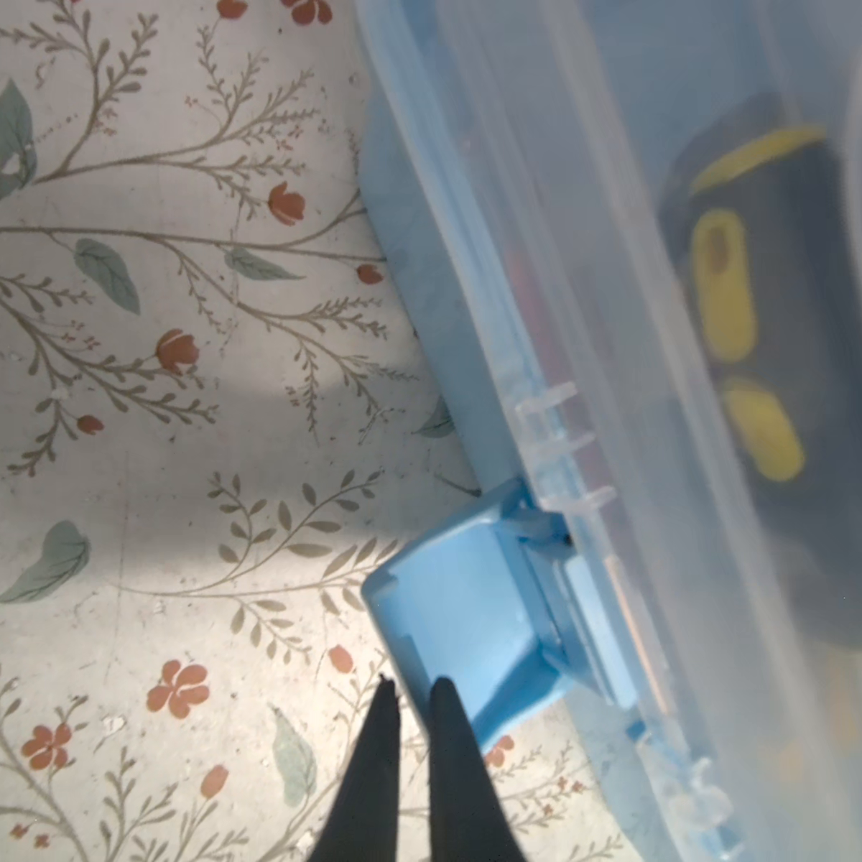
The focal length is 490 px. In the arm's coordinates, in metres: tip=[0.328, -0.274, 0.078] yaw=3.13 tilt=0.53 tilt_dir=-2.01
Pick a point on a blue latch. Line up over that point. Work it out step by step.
Blue latch: pixel (468, 620)
Spot straight below the gripper: (361, 603)
Error right in the picture: about 0.018 m
Error up in the picture: about 0.010 m (measured in the arm's xy plane; from this camera angle, the point appears below the landing spot)
Picture right, in the arm's axes = (cos(yaw), sin(yaw)) = (cos(3.13), sin(3.13)) = (-1.000, 0.012)
Picture up, in the arm's axes = (-sin(yaw), cos(yaw)) = (-0.012, -1.000)
Move = error right * picture right + error up * picture up = 0.018 * (-1.000, 0.012) + 0.010 * (-0.012, -1.000) = (-0.018, -0.010) m
Target = tip + move = (0.328, -0.274) + (-0.018, -0.010) = (0.310, -0.284) m
Length of the move = sqrt((-0.018)^2 + (-0.010)^2) = 0.021 m
Lined up to begin with (within 0.02 m)? 0.021 >= 0.02, so no
